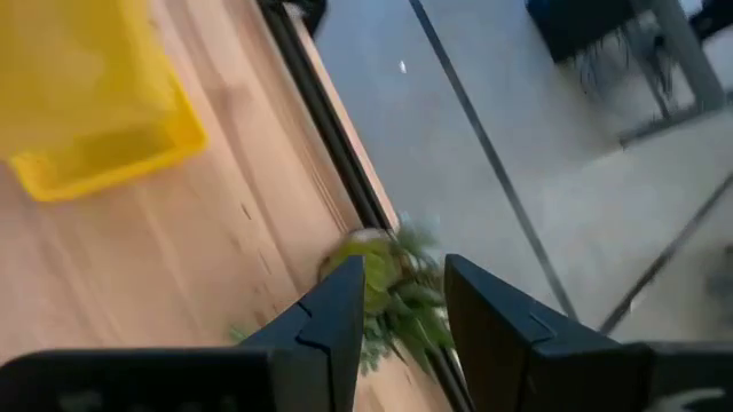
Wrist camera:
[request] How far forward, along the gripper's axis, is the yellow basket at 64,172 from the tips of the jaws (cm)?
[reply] About 18.8 centimetres, forward only.
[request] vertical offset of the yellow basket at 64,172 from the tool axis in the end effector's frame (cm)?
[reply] It's 2.1 centimetres down.
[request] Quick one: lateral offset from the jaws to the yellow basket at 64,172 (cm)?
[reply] From here, 25.5 centimetres left.
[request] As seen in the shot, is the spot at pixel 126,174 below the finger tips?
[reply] No.
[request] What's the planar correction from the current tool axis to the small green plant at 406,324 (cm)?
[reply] It's 1.8 centimetres right and 13.8 centimetres down.
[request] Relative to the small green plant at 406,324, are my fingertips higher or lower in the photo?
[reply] The fingertips are higher in the photo.
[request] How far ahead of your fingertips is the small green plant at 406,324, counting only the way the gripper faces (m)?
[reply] Approx. 0.151 metres.
